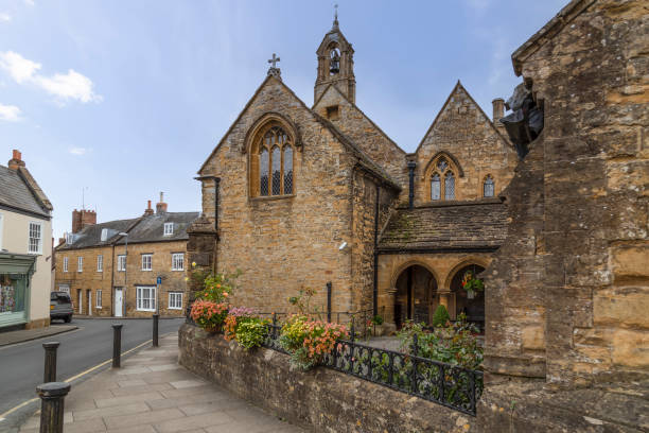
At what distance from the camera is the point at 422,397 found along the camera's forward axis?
504 centimetres

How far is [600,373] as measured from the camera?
3508mm

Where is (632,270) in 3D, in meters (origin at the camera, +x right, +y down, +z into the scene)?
(2.55, 0.44, 3.42)

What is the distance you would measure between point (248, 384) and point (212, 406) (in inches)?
29.5

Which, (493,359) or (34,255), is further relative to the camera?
(34,255)

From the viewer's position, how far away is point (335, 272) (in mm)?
13453

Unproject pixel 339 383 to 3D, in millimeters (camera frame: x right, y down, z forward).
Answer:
(225, 2444, 6031)

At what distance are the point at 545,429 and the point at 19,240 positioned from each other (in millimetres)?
24567

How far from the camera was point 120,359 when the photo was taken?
11.6 m

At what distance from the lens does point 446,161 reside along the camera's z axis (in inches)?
680

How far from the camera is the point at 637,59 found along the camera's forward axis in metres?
3.58

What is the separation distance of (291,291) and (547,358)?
1101 cm

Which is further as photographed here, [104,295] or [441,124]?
[104,295]

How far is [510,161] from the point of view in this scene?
16.1 m

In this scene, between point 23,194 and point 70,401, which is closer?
point 70,401

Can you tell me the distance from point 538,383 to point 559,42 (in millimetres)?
3278

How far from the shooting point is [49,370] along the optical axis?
7832mm

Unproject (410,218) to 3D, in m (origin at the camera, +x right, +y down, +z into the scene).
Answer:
(3.41, 0.06, 16.28)

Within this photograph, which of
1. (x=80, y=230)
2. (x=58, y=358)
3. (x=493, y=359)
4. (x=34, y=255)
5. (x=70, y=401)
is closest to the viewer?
(x=493, y=359)

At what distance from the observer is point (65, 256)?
41.0m

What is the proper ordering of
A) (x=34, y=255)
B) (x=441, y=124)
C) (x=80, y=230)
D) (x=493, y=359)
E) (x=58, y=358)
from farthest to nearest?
1. (x=80, y=230)
2. (x=34, y=255)
3. (x=441, y=124)
4. (x=58, y=358)
5. (x=493, y=359)

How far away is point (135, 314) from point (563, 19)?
37.2 meters

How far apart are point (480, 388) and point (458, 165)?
1344cm
